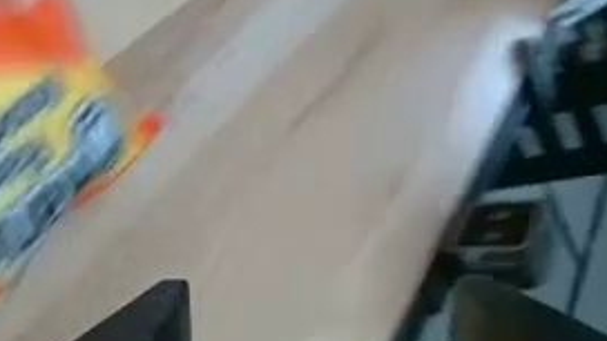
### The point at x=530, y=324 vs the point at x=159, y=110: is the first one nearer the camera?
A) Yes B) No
A) Yes

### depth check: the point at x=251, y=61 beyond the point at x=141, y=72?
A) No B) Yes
B) Yes

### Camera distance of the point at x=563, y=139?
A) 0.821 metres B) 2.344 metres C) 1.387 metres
A) 0.821 metres

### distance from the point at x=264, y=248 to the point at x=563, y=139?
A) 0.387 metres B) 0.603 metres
B) 0.603 metres

